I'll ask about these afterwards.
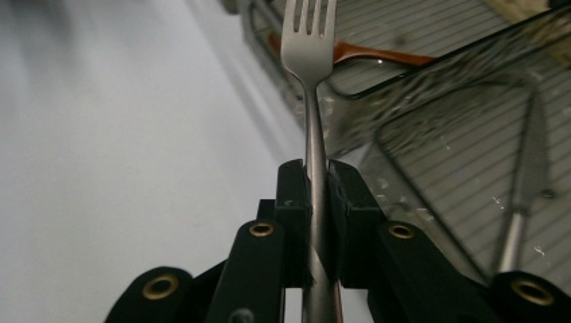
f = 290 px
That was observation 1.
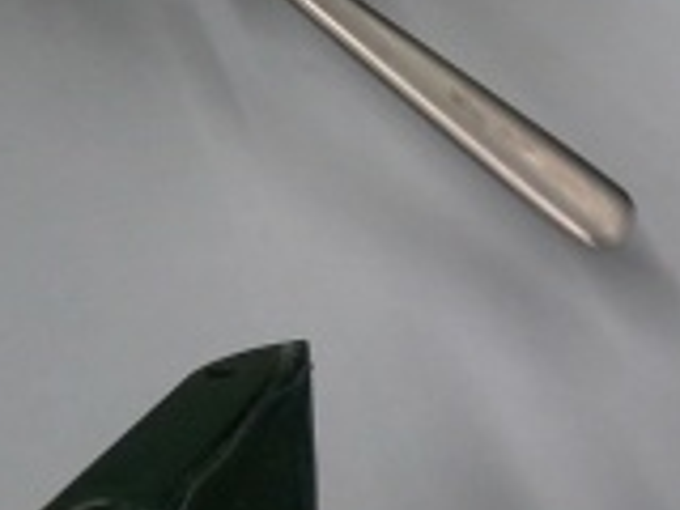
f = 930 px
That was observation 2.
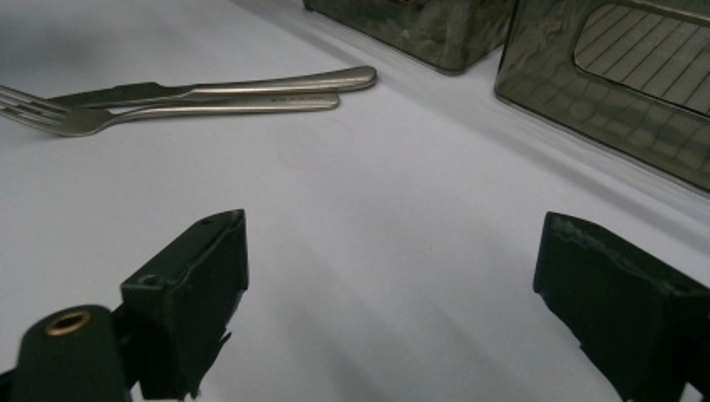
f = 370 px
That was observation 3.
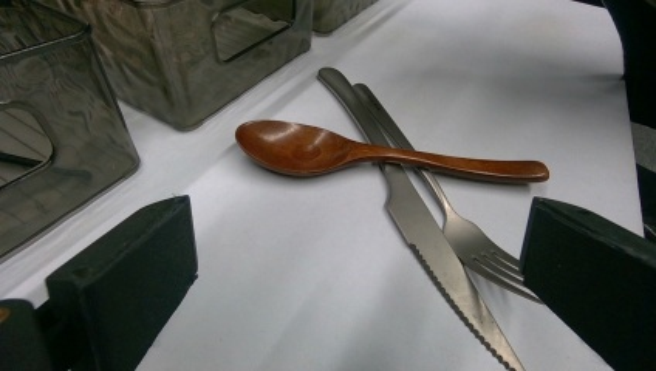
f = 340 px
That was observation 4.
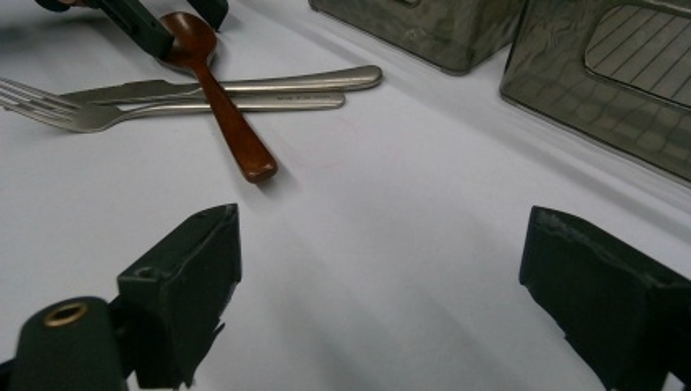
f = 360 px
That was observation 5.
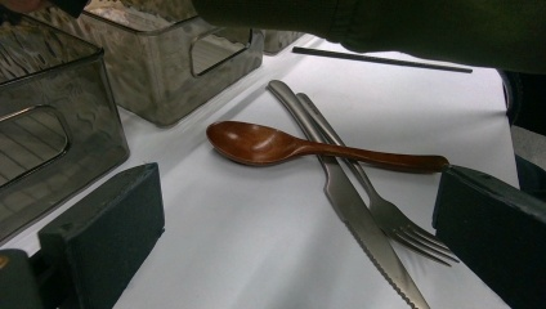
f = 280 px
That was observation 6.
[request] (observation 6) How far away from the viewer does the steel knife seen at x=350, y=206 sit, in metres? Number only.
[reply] 0.185
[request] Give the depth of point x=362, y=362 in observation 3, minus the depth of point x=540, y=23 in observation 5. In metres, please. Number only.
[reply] -0.041
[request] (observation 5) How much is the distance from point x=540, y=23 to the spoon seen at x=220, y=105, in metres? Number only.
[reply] 0.161
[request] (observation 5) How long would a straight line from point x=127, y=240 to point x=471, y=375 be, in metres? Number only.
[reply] 0.145
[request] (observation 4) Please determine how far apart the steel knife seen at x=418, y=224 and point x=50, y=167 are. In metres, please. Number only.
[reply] 0.175
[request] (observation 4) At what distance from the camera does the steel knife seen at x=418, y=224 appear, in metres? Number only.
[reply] 0.176
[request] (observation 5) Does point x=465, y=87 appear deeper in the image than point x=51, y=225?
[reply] Yes
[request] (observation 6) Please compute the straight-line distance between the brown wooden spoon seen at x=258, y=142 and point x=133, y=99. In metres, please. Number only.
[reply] 0.104
